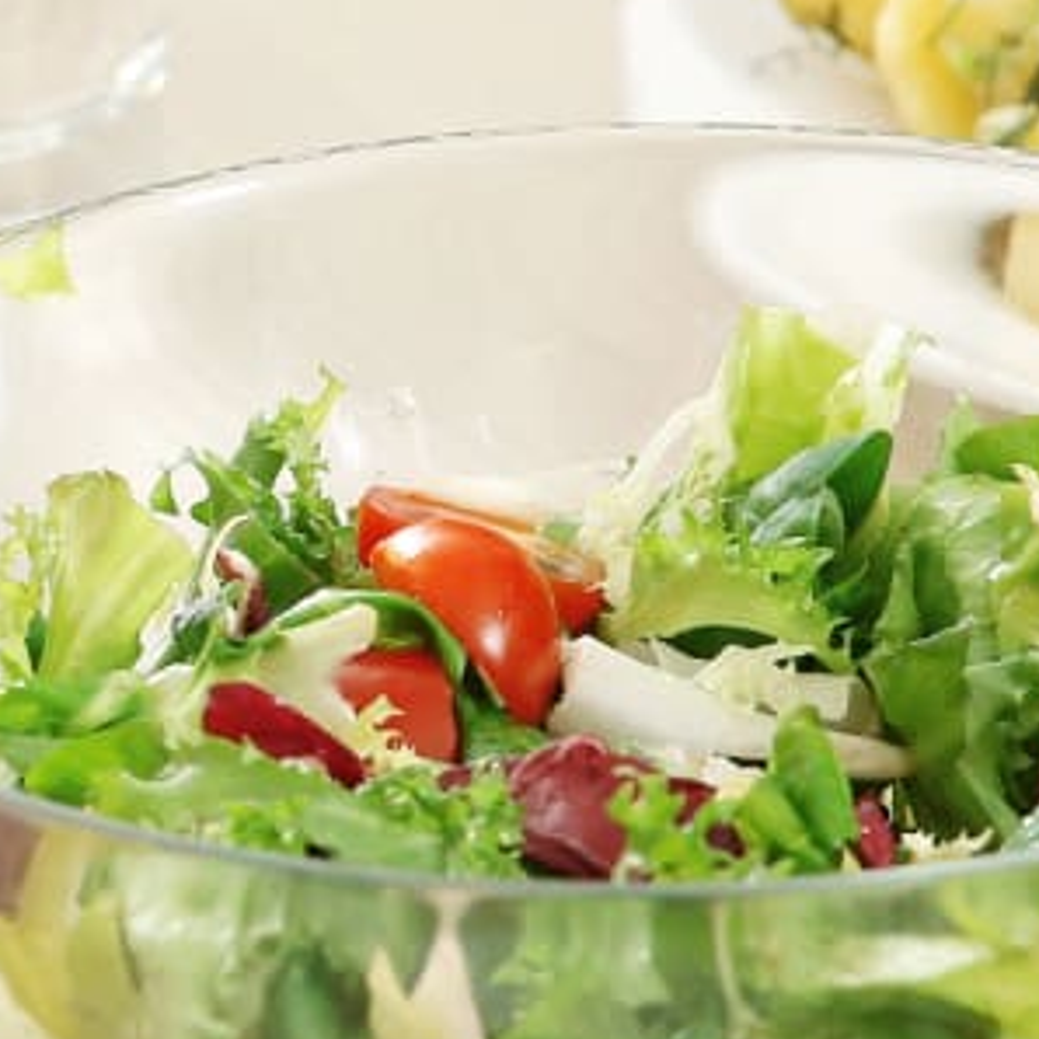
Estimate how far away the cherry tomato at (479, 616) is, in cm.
90.0
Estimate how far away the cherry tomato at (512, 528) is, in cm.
91.3
